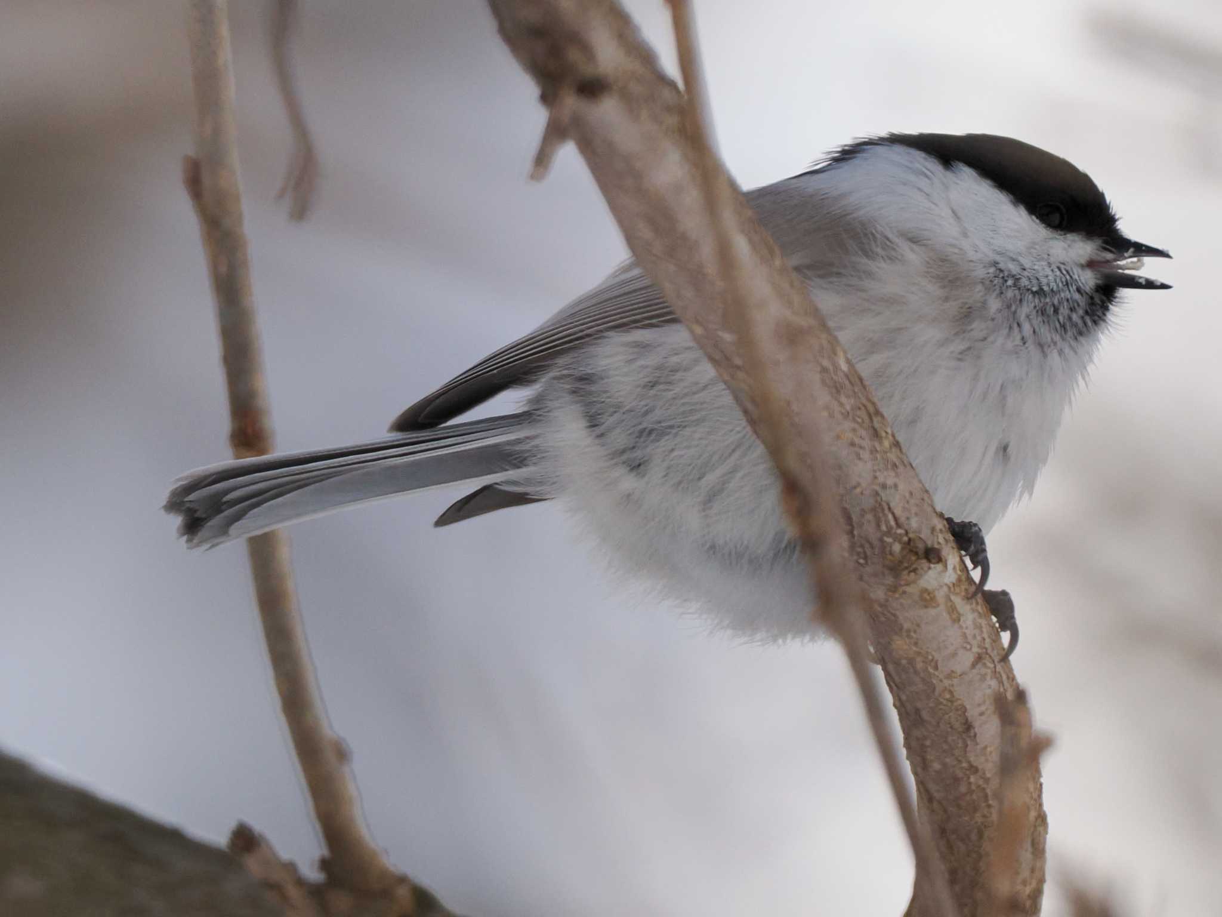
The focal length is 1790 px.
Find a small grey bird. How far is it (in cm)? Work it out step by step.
Pixel: (679, 449)
Edges: (196, 544), (1163, 251)
Size in pixels = √((1163 − 196)² + (544 − 251)²) = 1010 px
Physical size ≈ 12.2 cm
Depth = focal length × physical size / size in pixels = 1790 × 12.2 / 1010 = 21.6 cm
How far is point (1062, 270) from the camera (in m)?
0.220
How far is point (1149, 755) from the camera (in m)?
0.266
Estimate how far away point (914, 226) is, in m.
0.218
